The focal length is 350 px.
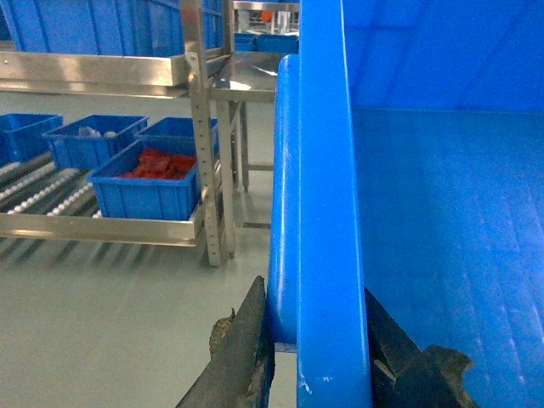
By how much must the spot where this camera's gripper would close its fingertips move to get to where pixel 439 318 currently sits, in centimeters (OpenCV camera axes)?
(9.5, 4.7, 12.6)

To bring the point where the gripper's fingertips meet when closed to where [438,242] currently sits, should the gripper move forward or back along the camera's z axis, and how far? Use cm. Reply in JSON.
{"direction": "forward", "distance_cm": 14.9}

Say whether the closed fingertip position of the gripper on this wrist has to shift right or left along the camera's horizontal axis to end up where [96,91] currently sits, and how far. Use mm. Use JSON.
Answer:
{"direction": "left", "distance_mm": 505}

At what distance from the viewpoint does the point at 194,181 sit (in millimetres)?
1271

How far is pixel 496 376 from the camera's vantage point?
21.2 centimetres

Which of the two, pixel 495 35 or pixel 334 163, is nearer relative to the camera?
pixel 334 163

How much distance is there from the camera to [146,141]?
156.9cm

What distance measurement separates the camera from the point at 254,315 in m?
0.082

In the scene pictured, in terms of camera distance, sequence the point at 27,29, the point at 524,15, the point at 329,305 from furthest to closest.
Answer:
the point at 27,29 → the point at 524,15 → the point at 329,305

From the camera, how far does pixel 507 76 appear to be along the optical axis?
0.256m

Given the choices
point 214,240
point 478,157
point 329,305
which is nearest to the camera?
point 329,305

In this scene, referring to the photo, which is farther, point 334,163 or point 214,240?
point 214,240

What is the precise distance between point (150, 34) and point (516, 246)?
1.027 meters

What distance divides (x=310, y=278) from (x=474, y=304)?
202 millimetres

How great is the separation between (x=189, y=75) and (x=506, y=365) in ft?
3.416

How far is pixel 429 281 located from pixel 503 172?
120 millimetres

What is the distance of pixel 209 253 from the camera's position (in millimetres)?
1459

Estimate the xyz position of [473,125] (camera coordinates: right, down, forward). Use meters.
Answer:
(0.164, -0.074, 0.295)

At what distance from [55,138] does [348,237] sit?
1.888 m

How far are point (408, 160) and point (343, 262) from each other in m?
0.226

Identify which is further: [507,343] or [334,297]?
[507,343]

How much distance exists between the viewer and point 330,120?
9.5 centimetres

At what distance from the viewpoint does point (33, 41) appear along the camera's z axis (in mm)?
884

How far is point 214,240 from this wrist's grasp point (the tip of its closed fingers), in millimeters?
1342

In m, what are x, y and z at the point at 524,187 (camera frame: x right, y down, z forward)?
(0.192, -0.019, 0.273)

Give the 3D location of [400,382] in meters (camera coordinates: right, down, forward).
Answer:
(0.023, 0.033, 0.066)

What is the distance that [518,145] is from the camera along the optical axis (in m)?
0.290
